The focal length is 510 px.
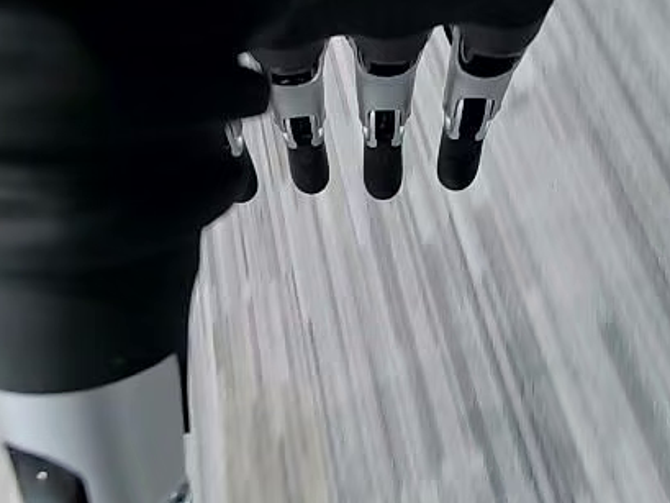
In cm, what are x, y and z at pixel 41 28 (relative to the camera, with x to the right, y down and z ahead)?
(-2.2, -1.7, 4.3)

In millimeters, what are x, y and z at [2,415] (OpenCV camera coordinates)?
(-39, 19, 62)

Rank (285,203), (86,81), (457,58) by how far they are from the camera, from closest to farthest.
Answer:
1. (86,81)
2. (457,58)
3. (285,203)

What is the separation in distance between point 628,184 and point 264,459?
80.8 cm

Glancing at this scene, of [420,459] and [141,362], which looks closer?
[141,362]

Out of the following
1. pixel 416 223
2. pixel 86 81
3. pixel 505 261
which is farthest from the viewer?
pixel 416 223

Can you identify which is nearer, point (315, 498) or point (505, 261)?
point (505, 261)

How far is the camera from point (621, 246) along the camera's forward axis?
600mm

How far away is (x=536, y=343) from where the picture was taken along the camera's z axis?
64.8 cm

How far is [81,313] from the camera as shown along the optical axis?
0.184ft

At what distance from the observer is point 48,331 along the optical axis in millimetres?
56

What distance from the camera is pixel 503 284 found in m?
0.699

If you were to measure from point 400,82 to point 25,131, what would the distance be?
4.69 inches

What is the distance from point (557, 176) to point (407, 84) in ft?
1.936

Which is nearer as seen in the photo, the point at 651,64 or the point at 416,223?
the point at 651,64

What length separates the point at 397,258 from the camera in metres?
0.852

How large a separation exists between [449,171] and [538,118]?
0.595 meters

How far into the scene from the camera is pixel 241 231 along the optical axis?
122.3cm

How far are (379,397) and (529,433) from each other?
0.861 ft

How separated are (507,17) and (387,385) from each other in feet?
2.509

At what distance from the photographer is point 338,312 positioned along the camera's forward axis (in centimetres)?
93.0

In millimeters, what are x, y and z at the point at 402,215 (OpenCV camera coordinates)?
(112, -58, 863)

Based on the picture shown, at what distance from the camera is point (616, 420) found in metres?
0.558
